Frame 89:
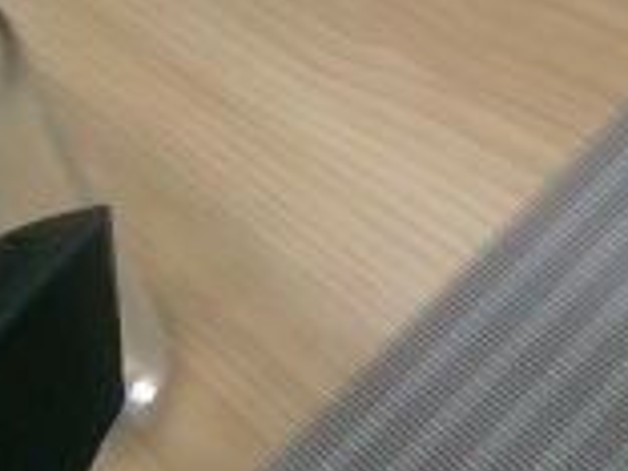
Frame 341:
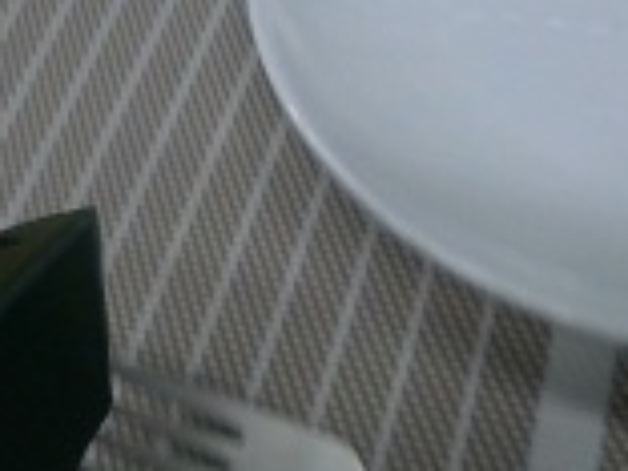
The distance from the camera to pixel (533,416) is 0.150 m.
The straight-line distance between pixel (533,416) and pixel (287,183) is 0.068 m.
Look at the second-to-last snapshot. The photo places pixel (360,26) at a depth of 0.299 m.
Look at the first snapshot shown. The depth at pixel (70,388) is 0.082 m.
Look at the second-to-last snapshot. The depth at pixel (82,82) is 0.302 m.
